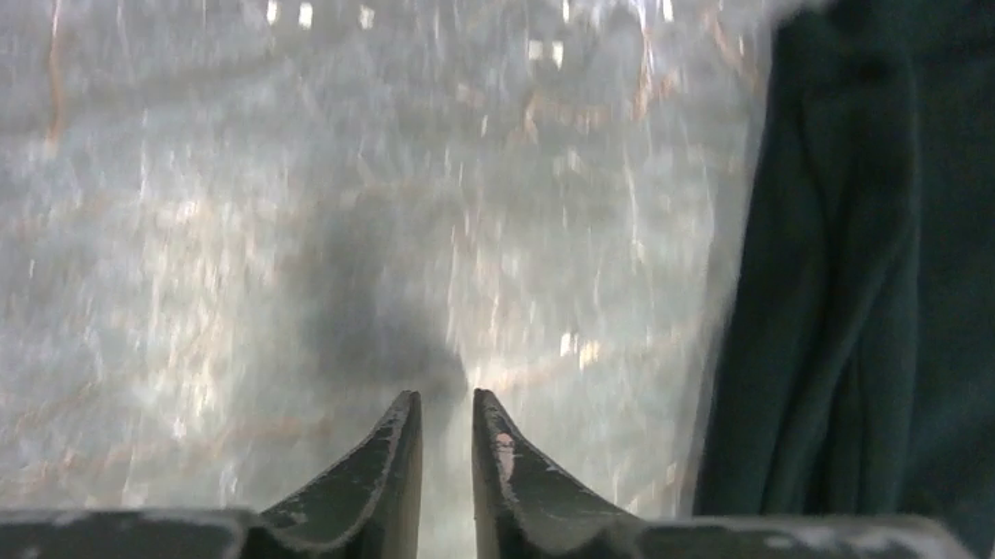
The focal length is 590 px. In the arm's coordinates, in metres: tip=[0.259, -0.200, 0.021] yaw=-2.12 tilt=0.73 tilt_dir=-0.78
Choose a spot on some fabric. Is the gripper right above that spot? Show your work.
Fabric: pixel (869, 410)
Going straight down, the gripper lands at: (437, 392)
Gap right in the image ≈ 0.122 m
Gap up in the image ≈ -0.008 m
Image right, in the arm's axes = (cos(yaw), sin(yaw)) = (cos(-2.12), sin(-2.12)) = (-0.522, -0.853)
Image up, in the arm's axes = (-sin(yaw), cos(yaw)) = (0.853, -0.522)
Move = gap right × image right + gap up × image up = 0.122 × (-0.522, -0.853) + (-0.008) × (0.853, -0.522) = (-0.071, -0.100) m
Target = tip + move = (0.259, -0.200) + (-0.071, -0.100) = (0.188, -0.300) m
Length of the move = √((-0.071)² + (-0.100)²) = 0.123 m
Lined up (within 0.02 m)? 0.123 ≥ 0.02, so no
